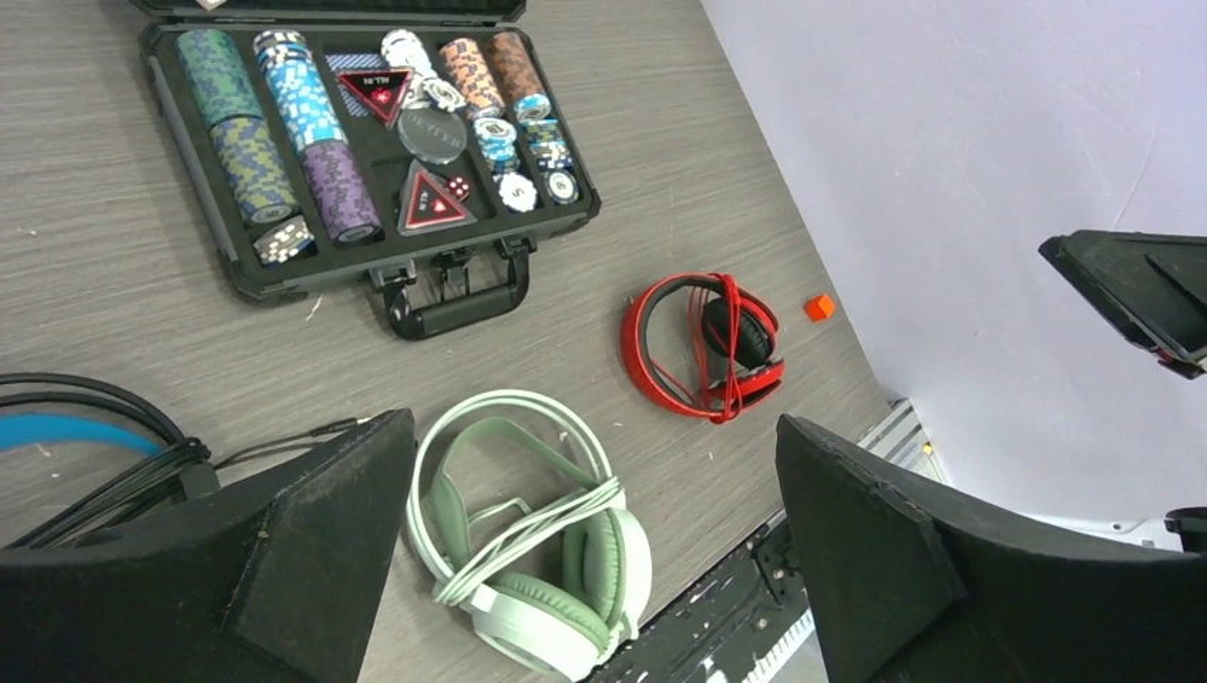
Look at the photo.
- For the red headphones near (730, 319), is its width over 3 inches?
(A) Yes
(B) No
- (A)
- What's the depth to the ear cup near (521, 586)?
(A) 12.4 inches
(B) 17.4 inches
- (B)
